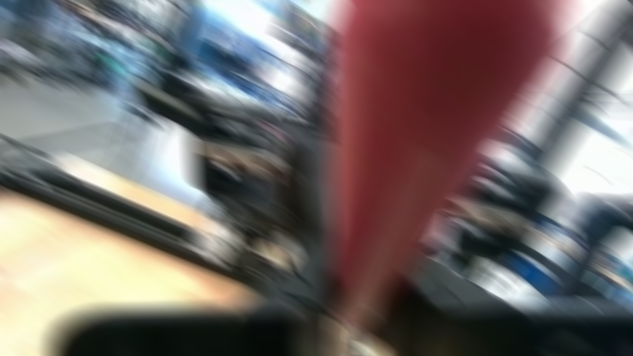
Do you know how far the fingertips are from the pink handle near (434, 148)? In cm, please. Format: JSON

{"value_cm": 6.8}

